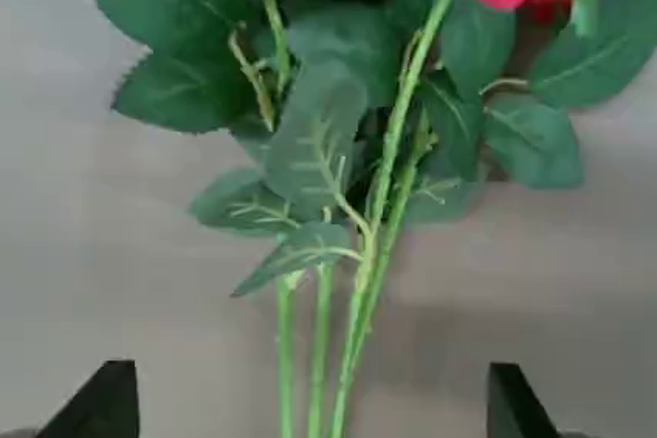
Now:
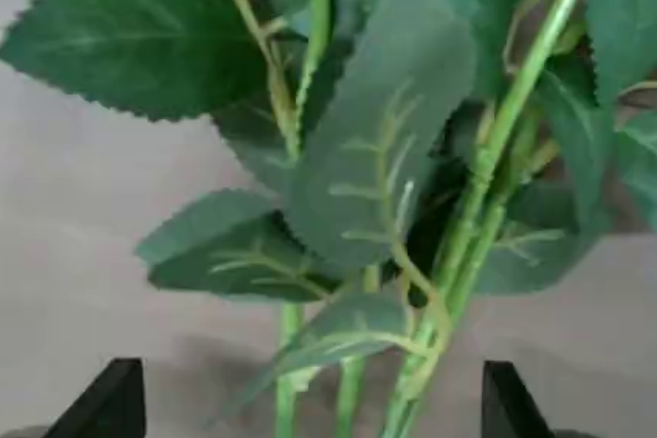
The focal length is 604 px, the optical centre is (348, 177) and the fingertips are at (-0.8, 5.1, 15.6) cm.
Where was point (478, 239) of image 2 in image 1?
[399, 188]
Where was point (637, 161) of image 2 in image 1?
[495, 132]
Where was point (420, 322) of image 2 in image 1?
[364, 242]
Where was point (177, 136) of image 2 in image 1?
[208, 141]
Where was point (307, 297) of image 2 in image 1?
[290, 228]
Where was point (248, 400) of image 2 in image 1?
[258, 292]
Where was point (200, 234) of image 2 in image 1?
[223, 194]
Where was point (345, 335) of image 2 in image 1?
[312, 249]
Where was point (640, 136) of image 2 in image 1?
[500, 115]
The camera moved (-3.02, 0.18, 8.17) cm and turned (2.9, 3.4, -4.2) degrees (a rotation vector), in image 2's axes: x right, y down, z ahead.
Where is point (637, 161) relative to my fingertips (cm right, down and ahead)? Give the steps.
In image 1: (495, 132)
Lens distortion: small
With the camera's turn undone = (495, 132) rotated by (-2.9, -3.4, 4.2) degrees = (459, 172)
Disparity in x = 459 - 637 = -178 px
Pixels from centre = 459 - 348 = 111 px
Depth = (focal length * move right - pixels from centre * move ahead) / disparity = (604 * (-3.02) - 111 * 8.17) / (-178) = (-1824.08 - 906.87) / (-178) = -2730.95 / (-178) = 15.3 cm
Right of the camera = (x - centre x) * depth / focal length = (637 - 348) * 15.3 / 604 = 7.3 cm
Down from the camera = (y - centre y) * depth / focal length = (161 - 177) * 15.3 / 604 = -0.4 cm
From the fingertips = (right, down, depth) - fingertips = (7.3, -0.4, 15.3) - (-0.8, 5.1, 15.6) = (8.1, -5.5, -0.3) cm
If I closed now, would that point be between the fingertips? no
